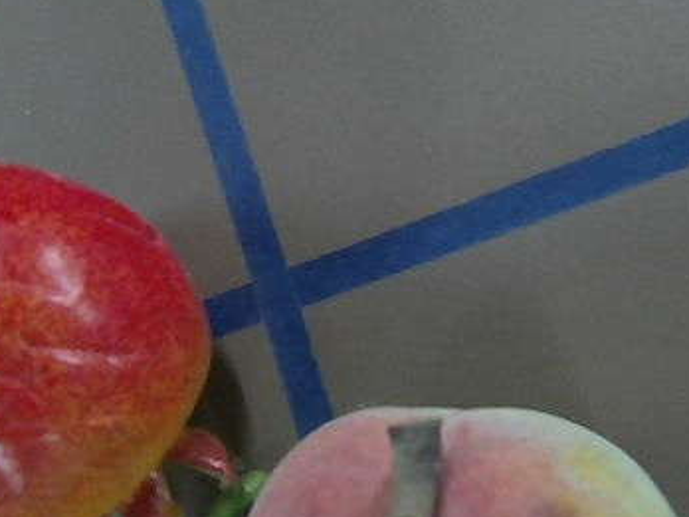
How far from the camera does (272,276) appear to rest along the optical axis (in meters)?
0.223

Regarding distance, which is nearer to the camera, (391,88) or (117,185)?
(391,88)

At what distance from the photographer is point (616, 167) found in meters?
0.196

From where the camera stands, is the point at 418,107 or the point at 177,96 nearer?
the point at 418,107

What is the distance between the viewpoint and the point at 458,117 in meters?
0.208

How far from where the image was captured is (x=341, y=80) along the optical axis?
0.218 m

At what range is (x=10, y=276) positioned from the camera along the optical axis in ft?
0.560

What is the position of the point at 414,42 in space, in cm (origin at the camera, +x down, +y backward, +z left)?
(-5.1, -21.2, -1.6)

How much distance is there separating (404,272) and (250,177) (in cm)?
4.6

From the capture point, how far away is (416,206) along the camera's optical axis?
21.1cm

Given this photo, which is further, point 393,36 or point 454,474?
point 393,36

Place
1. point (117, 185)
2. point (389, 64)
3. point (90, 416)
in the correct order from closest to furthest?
point (90, 416), point (389, 64), point (117, 185)

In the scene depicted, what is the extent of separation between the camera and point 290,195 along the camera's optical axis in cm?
22.1

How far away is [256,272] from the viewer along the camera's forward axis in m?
0.224

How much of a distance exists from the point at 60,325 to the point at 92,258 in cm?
1.4

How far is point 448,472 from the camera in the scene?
0.481 feet

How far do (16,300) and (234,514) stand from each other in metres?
0.078

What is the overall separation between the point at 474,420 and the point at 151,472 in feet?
0.254

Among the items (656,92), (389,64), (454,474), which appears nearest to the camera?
(454,474)

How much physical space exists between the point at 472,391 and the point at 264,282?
5.6 centimetres

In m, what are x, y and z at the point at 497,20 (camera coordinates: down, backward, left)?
(-0.055, -0.205, -0.035)

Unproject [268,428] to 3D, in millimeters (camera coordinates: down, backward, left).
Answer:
(40, -222, 18)

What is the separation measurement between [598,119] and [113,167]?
122mm
